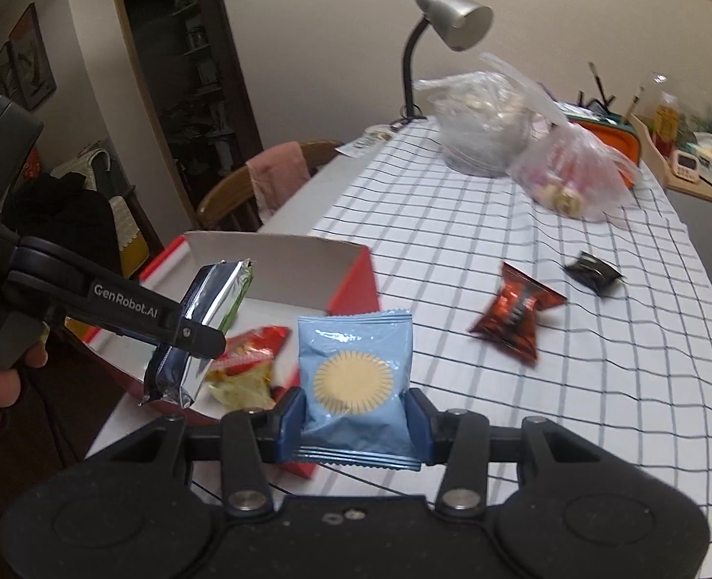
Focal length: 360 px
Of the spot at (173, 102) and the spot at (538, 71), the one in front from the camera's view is the spot at (538, 71).
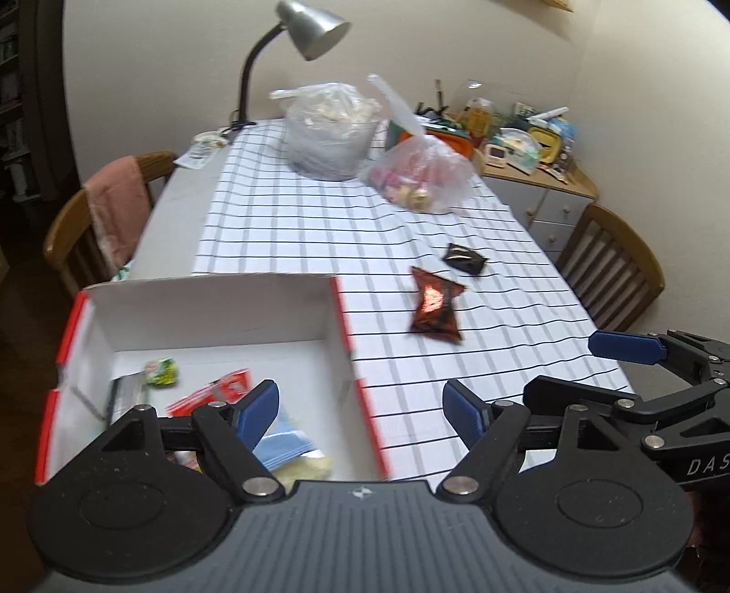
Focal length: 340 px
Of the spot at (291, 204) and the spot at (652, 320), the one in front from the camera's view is the spot at (291, 204).
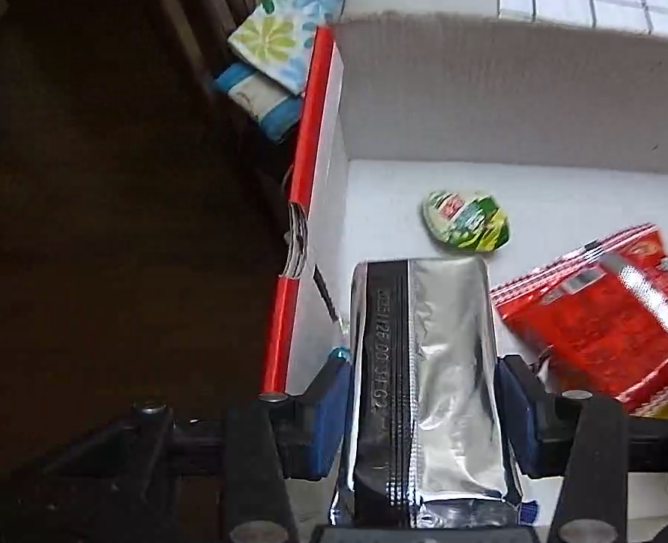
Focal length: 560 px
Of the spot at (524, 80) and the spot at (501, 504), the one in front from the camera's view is the spot at (501, 504).
